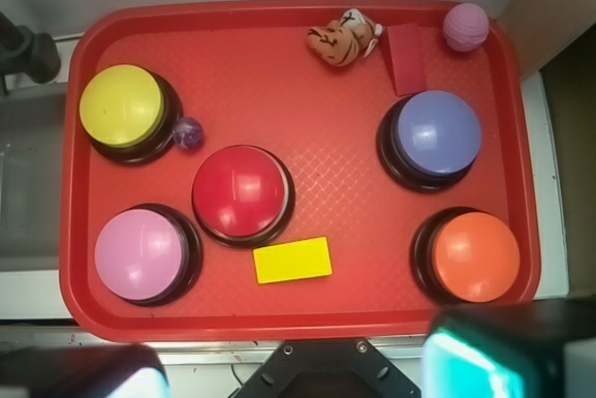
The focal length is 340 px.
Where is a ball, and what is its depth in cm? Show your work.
Pixel: (187, 131)
Endpoints: (177, 145), (200, 123)
Size in the image = √((200 - 177)² + (145 - 123)²) = 32 px
Real size ≈ 2.7 cm
Depth = focal length × real size / size in the image = 340 × 2.7 / 32 = 28.7 cm
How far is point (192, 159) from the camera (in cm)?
29.9
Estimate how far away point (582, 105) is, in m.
0.273
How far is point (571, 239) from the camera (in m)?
0.295
